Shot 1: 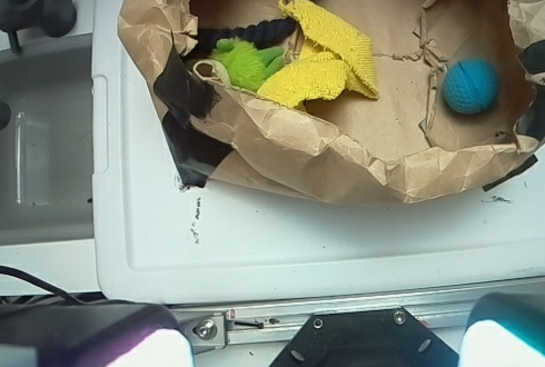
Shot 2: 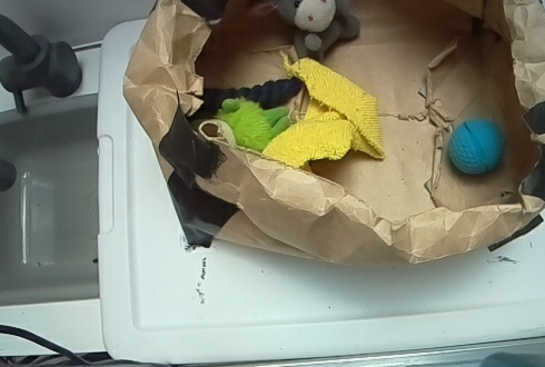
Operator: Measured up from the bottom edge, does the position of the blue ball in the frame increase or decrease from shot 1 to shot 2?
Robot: decrease
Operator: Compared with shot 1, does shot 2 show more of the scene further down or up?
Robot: up
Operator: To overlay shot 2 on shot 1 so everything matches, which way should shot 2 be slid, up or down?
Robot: up
